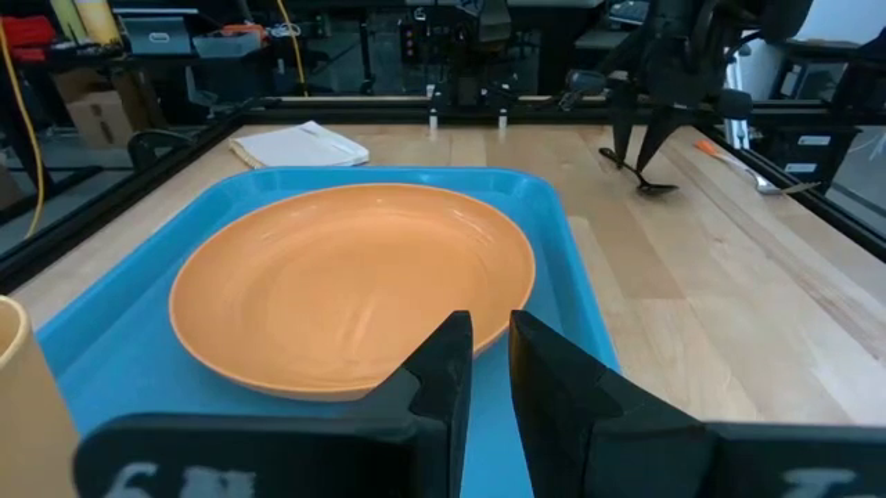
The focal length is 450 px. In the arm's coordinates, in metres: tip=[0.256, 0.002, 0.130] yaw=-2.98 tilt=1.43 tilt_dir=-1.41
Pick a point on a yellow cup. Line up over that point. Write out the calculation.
Yellow cup: pixel (38, 433)
Spot straight below the gripper: below the picture
Offset right in the picture ≈ -0.155 m
Offset up in the picture ≈ 0.020 m
Picture right, in the arm's axes = (cos(yaw), sin(yaw)) = (cos(-2.98), sin(-2.98)) = (-0.987, -0.161)
Picture up, in the arm's axes = (-sin(yaw), cos(yaw)) = (0.161, -0.987)
Move = offset right · picture right + offset up · picture up = -0.155 · (-0.987, -0.161) + 0.020 · (0.161, -0.987) = (0.156, 0.005) m
Goal = tip + move = (0.256, 0.002) + (0.156, 0.005) = (0.412, 0.007) m
Distance to move = √(0.156² + 0.005²) = 0.156 m
Lined up to begin with (within 0.02 m)? 0.156 ≥ 0.02, so no
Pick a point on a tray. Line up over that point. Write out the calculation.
Tray: pixel (125, 368)
Spot straight below the gripper: below the picture
Offset right in the picture ≈ -0.214 m
Offset up in the picture ≈ 0.126 m
Picture right, in the arm's axes = (cos(yaw), sin(yaw)) = (cos(-2.98), sin(-2.98)) = (-0.987, -0.161)
Picture up, in the arm's axes = (-sin(yaw), cos(yaw)) = (0.161, -0.987)
Move = offset right · picture right + offset up · picture up = -0.214 · (-0.987, -0.161) + 0.126 · (0.161, -0.987) = (0.232, -0.090) m
Goal = tip + move = (0.256, 0.002) + (0.232, -0.090) = (0.488, -0.088) m
Distance to move = √(0.232² + (-0.090)²) = 0.249 m
Lined up to begin with (within 0.02 m)? 0.249 ≥ 0.02, so no
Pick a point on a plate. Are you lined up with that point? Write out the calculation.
Plate: pixel (314, 291)
Spot straight below the gripper: below the picture
Offset right in the picture ≈ -0.113 m
Offset up in the picture ≈ 0.204 m
Picture right, in the arm's axes = (cos(yaw), sin(yaw)) = (cos(-2.98), sin(-2.98)) = (-0.987, -0.161)
Picture up, in the arm's axes = (-sin(yaw), cos(yaw)) = (0.161, -0.987)
Move = offset right · picture right + offset up · picture up = -0.113 · (-0.987, -0.161) + 0.204 · (0.161, -0.987) = (0.144, -0.183) m
Goal = tip + move = (0.256, 0.002) + (0.144, -0.183) = (0.400, -0.181) m
Distance to move = √(0.144² + (-0.183)²) = 0.233 m
Lined up (within 0.02 m)? 0.233 ≥ 0.02, so no
